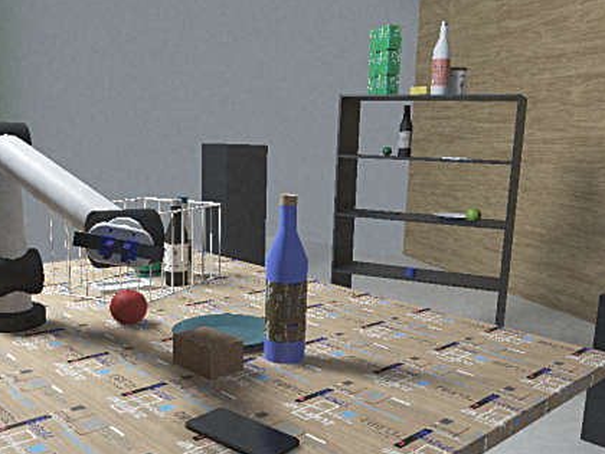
Question: Is the box at (208, 352) in excess of 52 inches from the lens? Return JSON.
Answer: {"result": false}

Question: Which is the more distant of the phone at (242, 434) and the bottle at (177, 248)? Return JSON.
Answer: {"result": "bottle"}

Question: How far into the scene is pixel (65, 198), counting from the camera? Report lengths in inches. Return JSON.
Answer: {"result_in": 43.7}

